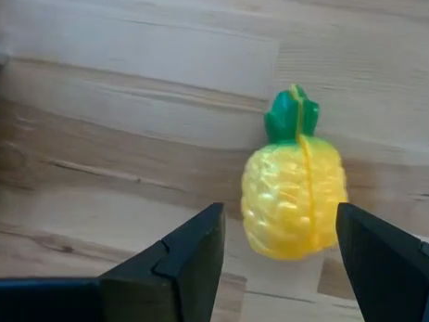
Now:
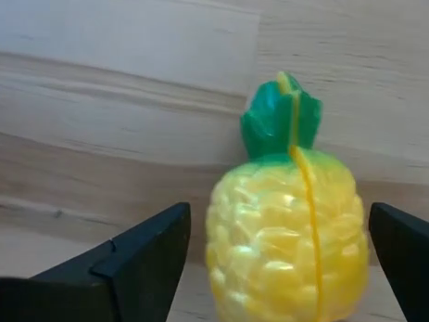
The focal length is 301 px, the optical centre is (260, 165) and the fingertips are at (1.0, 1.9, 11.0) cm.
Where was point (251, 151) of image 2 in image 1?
[270, 137]
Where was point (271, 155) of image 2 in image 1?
[284, 139]
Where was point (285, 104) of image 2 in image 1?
[294, 106]
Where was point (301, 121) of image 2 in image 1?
[304, 117]
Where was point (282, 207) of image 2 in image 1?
[290, 170]
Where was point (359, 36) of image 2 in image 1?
[351, 56]
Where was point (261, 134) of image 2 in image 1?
[278, 126]
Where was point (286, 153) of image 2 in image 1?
[294, 138]
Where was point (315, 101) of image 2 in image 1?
[314, 104]
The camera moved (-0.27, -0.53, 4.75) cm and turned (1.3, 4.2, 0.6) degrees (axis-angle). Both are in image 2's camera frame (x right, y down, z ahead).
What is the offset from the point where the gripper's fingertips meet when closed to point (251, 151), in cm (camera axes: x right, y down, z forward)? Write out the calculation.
Same point in image 1: (270, 137)
Lens distortion: small
With the camera's turn undone = (270, 137) rotated by (-1.3, -4.2, -0.6) degrees = (248, 144)
Disparity in y = 144 - 151 = -7 px, too small to triangulate
Depth by eye: about 9.9 cm
Right of the camera = (x - centre x) * depth / focal length = (251 - 260) * 9.9 / 301 = -0.3 cm
Down from the camera = (y - centre y) * depth / focal length = (151 - 165) * 9.9 / 301 = -0.5 cm
Offset = (right, down, depth) - fingertips = (-0.3, -0.5, 9.9) - (1.0, 1.9, 11.0) = (-1.3, -2.4, -1.1) cm
Between the fingers? no
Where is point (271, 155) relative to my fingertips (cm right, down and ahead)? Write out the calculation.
Same point in image 1: (284, 139)
Lens distortion: small
With the camera's turn undone = (284, 139) rotated by (-1.3, -4.2, -0.6) degrees = (262, 146)
Disparity in x = 262 - 271 = -9 px, too small to triangulate
Depth by eye: about 9.1 cm
Right of the camera = (x - centre x) * depth / focal length = (271 - 260) * 9.1 / 301 = 0.3 cm
Down from the camera = (y - centre y) * depth / focal length = (155 - 165) * 9.1 / 301 = -0.3 cm
Offset = (right, down, depth) - fingertips = (0.3, -0.3, 9.1) - (1.0, 1.9, 11.0) = (-0.7, -2.2, -1.9) cm
Between the fingers? no
